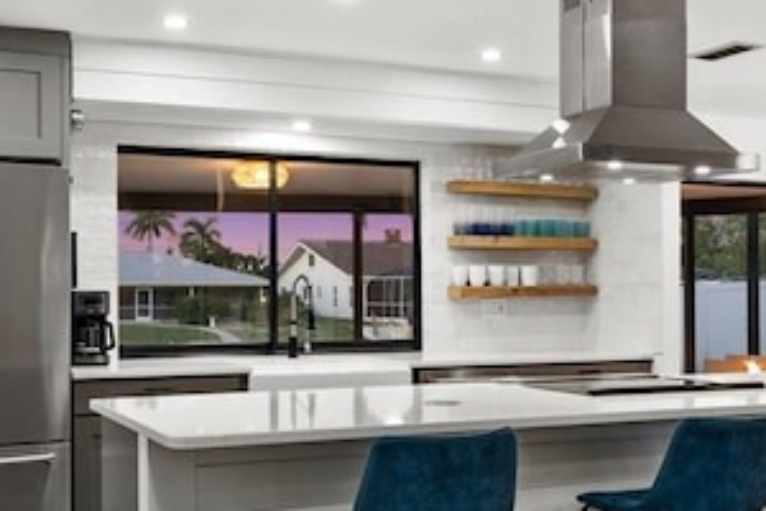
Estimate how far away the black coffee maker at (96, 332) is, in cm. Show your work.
Endpoints: (94, 289), (93, 365)
Physical size ≈ 37.0 cm
Apparent size = √((94 - 93)² + (365 - 289)²) = 76 px
Focal length ≈ 1120 px
Depth = focal length × physical size / apparent size = 1120 × 37.0 / 76 = 545.3 cm
